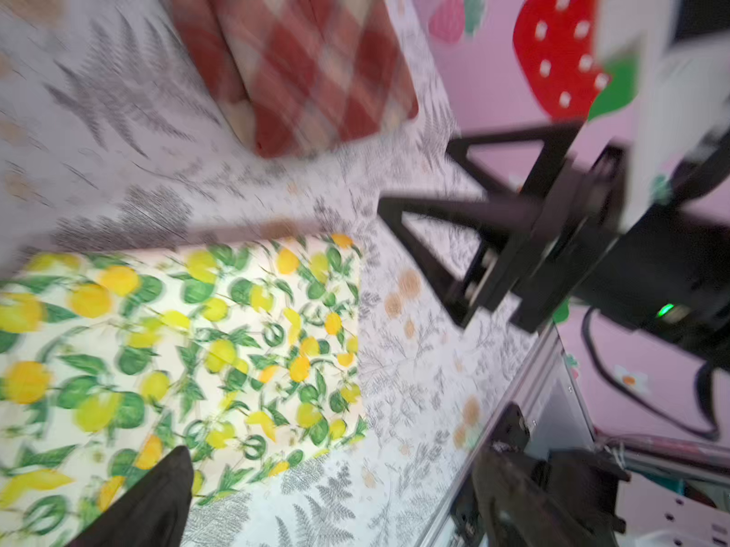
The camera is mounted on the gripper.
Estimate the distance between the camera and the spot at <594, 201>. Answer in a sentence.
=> From the lens, the spot at <594, 201> is about 0.136 m away.
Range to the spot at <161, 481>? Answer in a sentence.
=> The spot at <161, 481> is at a depth of 0.071 m.
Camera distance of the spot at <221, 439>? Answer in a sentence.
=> Seen from the camera, the spot at <221, 439> lies at a depth of 0.226 m.
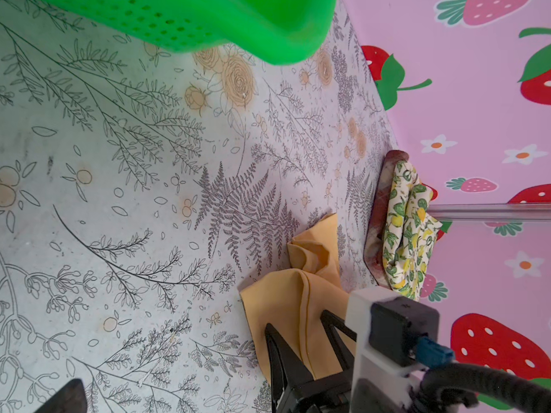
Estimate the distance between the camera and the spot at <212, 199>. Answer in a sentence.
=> From the lens, the spot at <212, 199> is about 0.236 m away.
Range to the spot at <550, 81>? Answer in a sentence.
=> The spot at <550, 81> is at a depth of 0.539 m.
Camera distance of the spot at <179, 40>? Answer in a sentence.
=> Seen from the camera, the spot at <179, 40> lies at a depth of 0.173 m.
